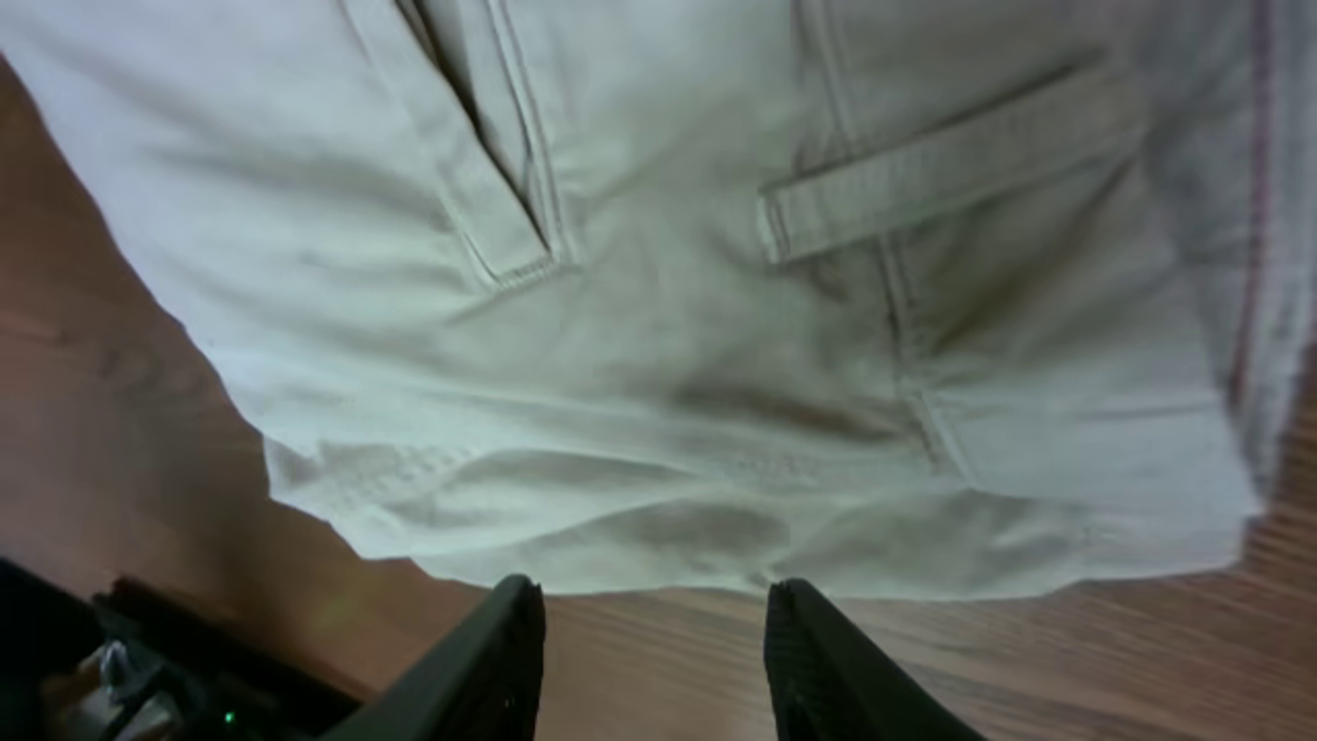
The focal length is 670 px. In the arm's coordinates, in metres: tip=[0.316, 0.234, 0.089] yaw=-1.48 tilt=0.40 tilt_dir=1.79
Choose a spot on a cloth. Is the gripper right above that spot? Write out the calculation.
Cloth: at (715, 297)
Where the gripper would land: (795, 349)
Error right in the image ≈ -0.021 m
Error up in the image ≈ 0.012 m
Image right, in the arm's axes = (cos(yaw), sin(yaw)) = (cos(-1.48), sin(-1.48)) = (0.091, -0.996)
Image up, in the arm's axes = (-sin(yaw), cos(yaw)) = (0.996, 0.091)
Move = error right × image right + error up × image up = -0.021 × (0.091, -0.996) + 0.012 × (0.996, 0.091) = (0.010, 0.022) m
Goal = tip + move = (0.316, 0.234) + (0.010, 0.022) = (0.326, 0.256) m
Length of the move = √(0.010² + 0.022²) = 0.024 m
Lined up (within 0.02 m)? 0.024 ≥ 0.02, so no
